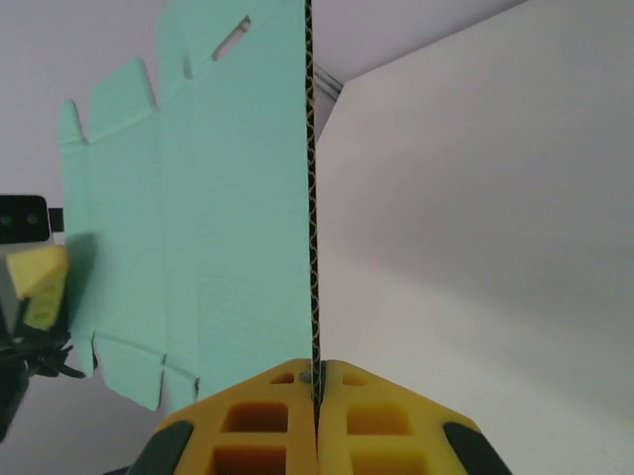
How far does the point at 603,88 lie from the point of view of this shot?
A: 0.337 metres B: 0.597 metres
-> A
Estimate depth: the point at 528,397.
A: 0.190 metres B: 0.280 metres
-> B
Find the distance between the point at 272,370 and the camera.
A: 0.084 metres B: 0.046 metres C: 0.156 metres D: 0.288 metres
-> A
